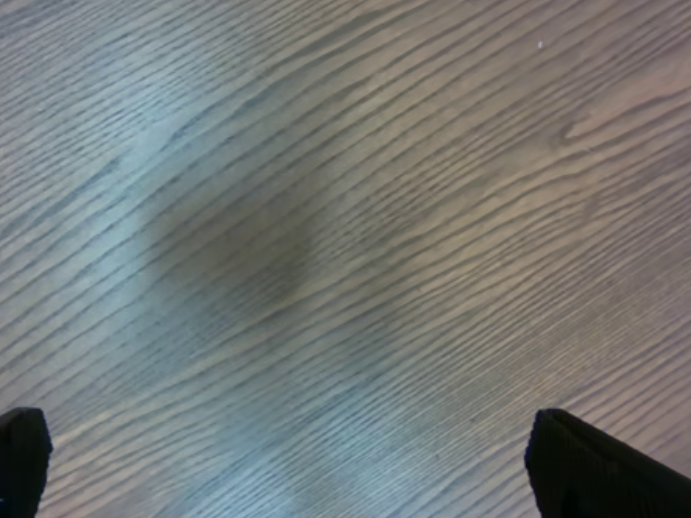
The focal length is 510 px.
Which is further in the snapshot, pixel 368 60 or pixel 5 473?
pixel 368 60

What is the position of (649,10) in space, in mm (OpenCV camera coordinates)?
(186, -154, 335)

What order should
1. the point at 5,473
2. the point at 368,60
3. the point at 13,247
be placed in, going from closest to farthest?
1. the point at 5,473
2. the point at 13,247
3. the point at 368,60

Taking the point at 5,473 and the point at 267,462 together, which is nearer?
the point at 5,473

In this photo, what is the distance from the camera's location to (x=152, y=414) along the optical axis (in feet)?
0.952

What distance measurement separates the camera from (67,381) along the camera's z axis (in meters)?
0.274

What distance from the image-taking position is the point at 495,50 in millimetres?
312

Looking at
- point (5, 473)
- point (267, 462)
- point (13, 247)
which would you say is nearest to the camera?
point (5, 473)

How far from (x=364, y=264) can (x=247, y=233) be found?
0.241 ft

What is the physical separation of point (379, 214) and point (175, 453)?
7.50 inches

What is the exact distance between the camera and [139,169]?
267mm

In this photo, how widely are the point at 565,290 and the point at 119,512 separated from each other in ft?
1.035

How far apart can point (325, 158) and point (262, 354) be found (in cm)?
12.3

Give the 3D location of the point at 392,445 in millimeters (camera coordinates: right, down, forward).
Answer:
(29, 121, 336)

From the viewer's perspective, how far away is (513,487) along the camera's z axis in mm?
366

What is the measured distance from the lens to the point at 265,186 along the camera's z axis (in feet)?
0.943

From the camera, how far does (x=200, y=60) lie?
10.51 inches

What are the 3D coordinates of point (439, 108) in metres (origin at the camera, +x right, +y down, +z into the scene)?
(0.054, -0.089, 0.308)

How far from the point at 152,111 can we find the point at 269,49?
0.241 ft

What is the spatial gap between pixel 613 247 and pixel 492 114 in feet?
0.406

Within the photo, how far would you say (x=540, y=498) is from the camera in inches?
3.78

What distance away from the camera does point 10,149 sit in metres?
0.247

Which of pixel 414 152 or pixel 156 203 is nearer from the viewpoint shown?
pixel 156 203
